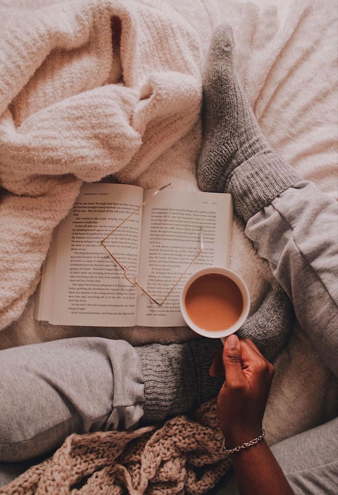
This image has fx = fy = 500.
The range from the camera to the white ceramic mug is 0.62 m.
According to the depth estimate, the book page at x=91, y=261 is 0.67 m from the camera.
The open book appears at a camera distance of 0.68 m.
